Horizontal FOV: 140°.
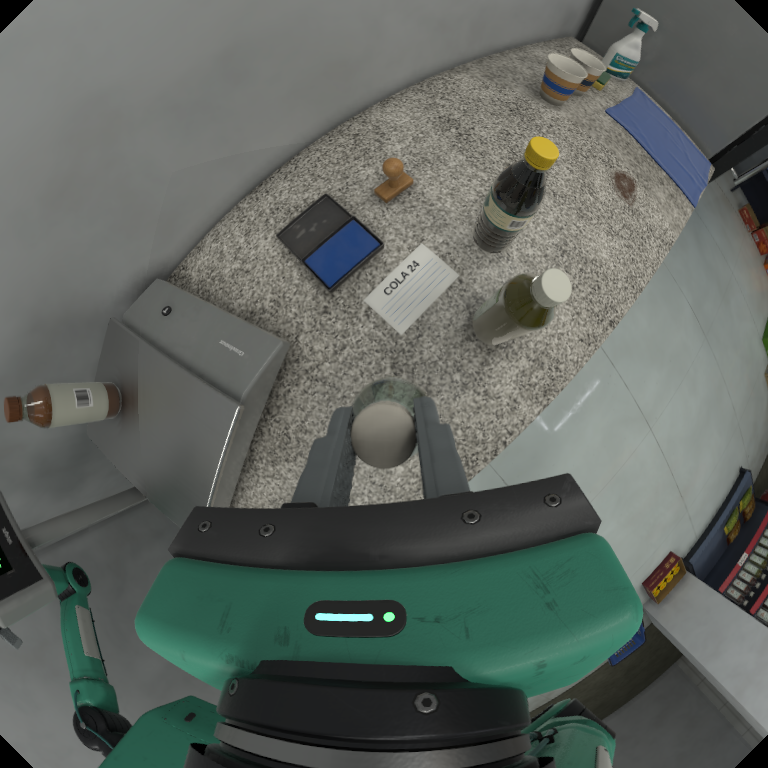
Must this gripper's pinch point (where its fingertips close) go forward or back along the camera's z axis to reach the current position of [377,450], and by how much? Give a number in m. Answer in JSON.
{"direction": "back", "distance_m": 0.022}

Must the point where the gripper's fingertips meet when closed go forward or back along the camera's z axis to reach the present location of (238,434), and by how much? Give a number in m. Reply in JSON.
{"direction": "forward", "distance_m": 0.221}

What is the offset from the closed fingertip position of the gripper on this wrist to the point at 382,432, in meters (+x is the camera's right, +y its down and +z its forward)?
(-0.001, 0.004, -0.022)

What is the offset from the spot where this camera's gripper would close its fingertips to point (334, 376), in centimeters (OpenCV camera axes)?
(-7.3, -2.9, 28.9)

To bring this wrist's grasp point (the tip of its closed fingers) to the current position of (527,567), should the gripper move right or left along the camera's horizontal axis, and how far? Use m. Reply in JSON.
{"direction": "right", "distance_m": 0.027}

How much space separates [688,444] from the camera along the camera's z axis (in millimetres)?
1255

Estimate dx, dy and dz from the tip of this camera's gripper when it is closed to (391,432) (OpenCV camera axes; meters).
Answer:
(0.003, 0.004, -0.022)

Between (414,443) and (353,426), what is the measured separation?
2.9 centimetres

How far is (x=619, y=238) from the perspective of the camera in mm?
423

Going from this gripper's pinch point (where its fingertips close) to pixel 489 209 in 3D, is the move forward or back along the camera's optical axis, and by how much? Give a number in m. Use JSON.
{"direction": "forward", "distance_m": 0.167}

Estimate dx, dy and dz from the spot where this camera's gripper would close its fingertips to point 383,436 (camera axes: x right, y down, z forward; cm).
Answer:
(-0.1, 0.6, -2.2)

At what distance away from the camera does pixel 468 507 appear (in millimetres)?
69

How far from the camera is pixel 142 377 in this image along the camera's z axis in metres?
0.361

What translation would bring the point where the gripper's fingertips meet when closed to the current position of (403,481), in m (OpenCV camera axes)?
(0.028, 0.127, 0.286)

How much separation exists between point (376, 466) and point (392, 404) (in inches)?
1.18

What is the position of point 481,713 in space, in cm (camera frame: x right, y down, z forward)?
(1.4, 4.7, 2.5)

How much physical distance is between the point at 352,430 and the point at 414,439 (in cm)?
2.9

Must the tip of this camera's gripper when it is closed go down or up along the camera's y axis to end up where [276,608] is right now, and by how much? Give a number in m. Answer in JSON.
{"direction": "down", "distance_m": 0.026}

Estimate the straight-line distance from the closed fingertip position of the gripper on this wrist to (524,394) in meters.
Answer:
0.346

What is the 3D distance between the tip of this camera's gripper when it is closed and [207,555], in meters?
0.114
